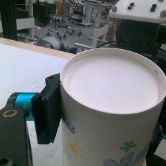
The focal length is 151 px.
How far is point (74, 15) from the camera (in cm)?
411.9
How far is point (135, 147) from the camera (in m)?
0.083
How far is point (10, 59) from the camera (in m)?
0.432
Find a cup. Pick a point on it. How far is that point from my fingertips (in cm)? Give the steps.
Where the fingertips would meet: at (106, 92), depth ≈ 11.4 cm
Cup: at (113, 104), depth ≈ 7.9 cm
Ahead = object depth - fingertip depth = 7.9 - 11.4 = -3.5 cm
Right of the fingertips ≈ 0.1 cm
Down from the fingertips ≈ 0.4 cm
Straight-line distance = sqrt(ahead^2 + right^2 + down^2) = sqrt((-3.5)^2 + 0.1^2 + 0.4^2) = 3.5 cm
